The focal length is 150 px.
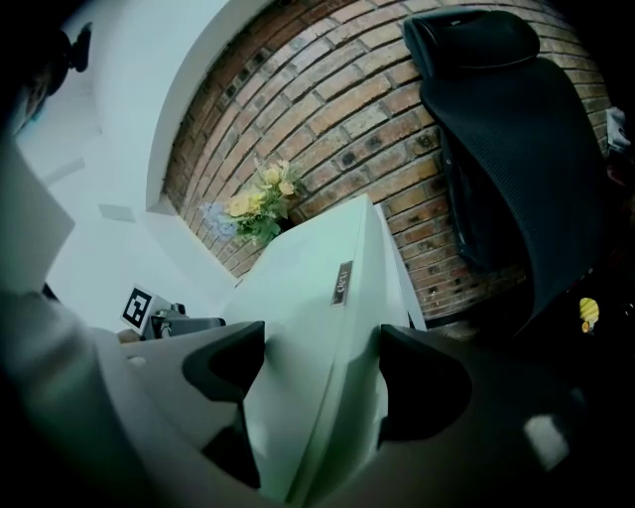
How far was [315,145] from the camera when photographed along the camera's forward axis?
35.3cm

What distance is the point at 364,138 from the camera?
1.026 feet

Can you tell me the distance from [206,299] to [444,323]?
131.6 centimetres

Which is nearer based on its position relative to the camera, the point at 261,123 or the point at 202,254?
the point at 261,123

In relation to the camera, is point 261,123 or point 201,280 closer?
point 261,123

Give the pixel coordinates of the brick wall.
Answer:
(326, 108)

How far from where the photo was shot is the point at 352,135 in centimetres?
31.6

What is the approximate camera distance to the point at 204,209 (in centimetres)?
29.6

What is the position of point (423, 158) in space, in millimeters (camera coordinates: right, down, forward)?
(259, -234, 297)

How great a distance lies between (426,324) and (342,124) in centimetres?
95.6

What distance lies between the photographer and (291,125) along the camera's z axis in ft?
1.092

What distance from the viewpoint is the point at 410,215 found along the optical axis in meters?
0.392

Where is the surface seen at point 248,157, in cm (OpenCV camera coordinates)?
(-23.2, -30.4, 41.2)

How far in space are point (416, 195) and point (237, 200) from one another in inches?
17.42

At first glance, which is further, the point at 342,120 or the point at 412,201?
the point at 412,201

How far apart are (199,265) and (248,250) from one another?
357mm

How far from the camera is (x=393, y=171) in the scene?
1.113 ft

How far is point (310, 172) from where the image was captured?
0.399 m
